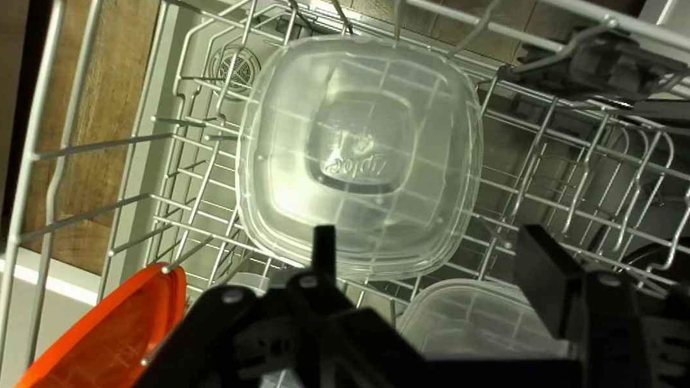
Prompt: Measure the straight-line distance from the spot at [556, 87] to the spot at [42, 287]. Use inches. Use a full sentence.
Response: The segment joining the spot at [556, 87] and the spot at [42, 287] has a length of 13.5 in.

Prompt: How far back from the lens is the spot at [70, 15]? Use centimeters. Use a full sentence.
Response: The z-distance from the camera to the spot at [70, 15] is 90.0 cm.

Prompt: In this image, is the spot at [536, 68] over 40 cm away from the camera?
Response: no

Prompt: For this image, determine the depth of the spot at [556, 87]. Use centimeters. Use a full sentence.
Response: Seen from the camera, the spot at [556, 87] lies at a depth of 29.4 cm.

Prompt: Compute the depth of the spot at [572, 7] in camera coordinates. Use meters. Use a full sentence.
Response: From where the picture was taken, the spot at [572, 7] is about 0.182 m away.

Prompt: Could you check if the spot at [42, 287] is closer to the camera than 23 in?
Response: yes

